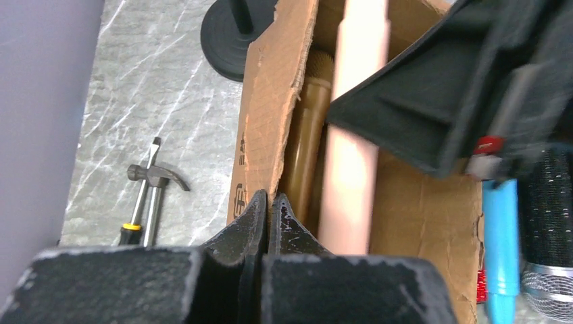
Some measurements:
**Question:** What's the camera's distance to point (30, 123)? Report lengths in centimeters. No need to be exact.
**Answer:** Maybe 30 centimetres.

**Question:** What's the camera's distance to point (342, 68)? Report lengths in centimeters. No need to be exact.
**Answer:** Maybe 18 centimetres.

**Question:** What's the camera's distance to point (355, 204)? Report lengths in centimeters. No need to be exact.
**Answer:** Maybe 17 centimetres.

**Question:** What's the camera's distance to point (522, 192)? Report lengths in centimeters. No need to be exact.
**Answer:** Maybe 29 centimetres.

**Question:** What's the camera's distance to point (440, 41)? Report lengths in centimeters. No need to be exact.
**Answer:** Maybe 13 centimetres.

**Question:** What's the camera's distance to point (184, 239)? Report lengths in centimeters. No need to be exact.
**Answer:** Maybe 32 centimetres.

